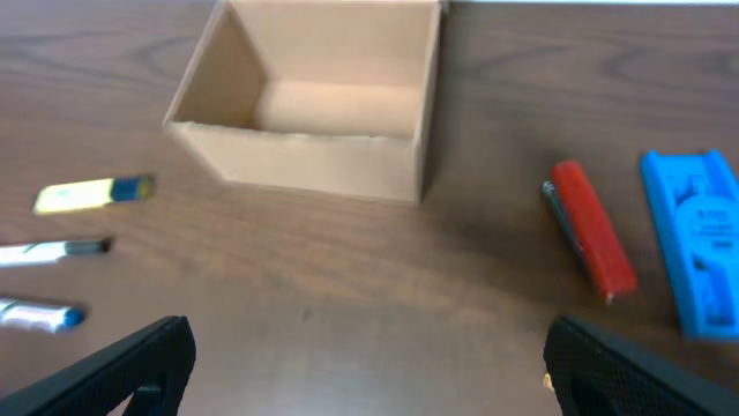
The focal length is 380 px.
In a mirrored copy of this image, which would be further right, the yellow highlighter at 90,194 or the blue whiteboard duster at 691,186?
(A) the blue whiteboard duster (B) the yellow highlighter
B
Would someone who claims the yellow highlighter at 90,194 lies right of the image centre be mistaken?
(A) yes (B) no
A
Would a gripper entering from the left border of the photo reach the blue whiteboard duster at 691,186 sooner than one entering from the right border?
(A) no (B) yes
A
